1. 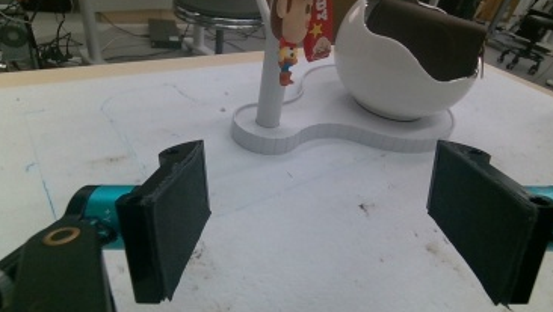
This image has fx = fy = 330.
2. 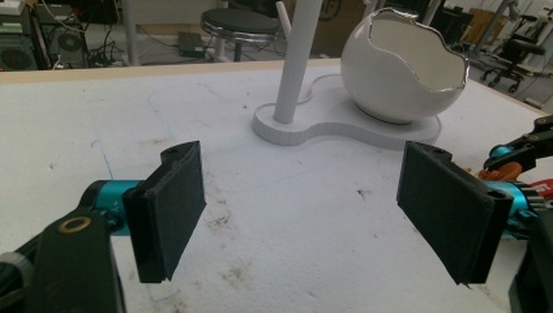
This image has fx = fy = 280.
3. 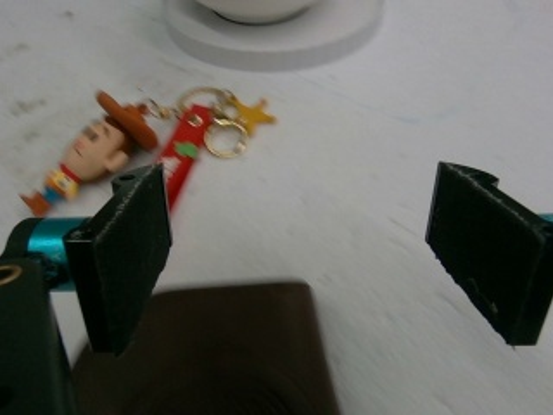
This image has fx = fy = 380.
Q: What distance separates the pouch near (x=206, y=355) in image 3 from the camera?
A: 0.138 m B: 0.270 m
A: A
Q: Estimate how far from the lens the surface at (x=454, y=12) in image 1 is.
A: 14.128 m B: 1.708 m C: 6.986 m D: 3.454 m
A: D
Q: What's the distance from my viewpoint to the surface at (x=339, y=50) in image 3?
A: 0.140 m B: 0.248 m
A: B
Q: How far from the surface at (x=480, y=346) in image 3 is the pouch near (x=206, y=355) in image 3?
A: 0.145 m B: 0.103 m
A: B
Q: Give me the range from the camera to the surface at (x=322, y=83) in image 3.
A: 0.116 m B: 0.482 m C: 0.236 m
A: C
